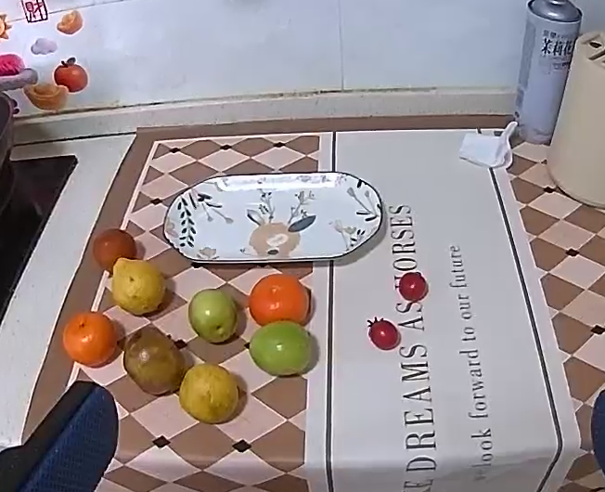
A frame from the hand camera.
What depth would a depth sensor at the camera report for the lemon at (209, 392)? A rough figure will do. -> ~52 centimetres
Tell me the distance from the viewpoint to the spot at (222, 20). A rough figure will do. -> ~78 centimetres
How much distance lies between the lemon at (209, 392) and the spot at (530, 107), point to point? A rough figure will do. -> ~60 centimetres
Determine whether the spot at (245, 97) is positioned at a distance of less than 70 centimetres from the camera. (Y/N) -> N
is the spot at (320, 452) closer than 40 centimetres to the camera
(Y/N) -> N
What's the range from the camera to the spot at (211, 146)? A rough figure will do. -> ~87 centimetres
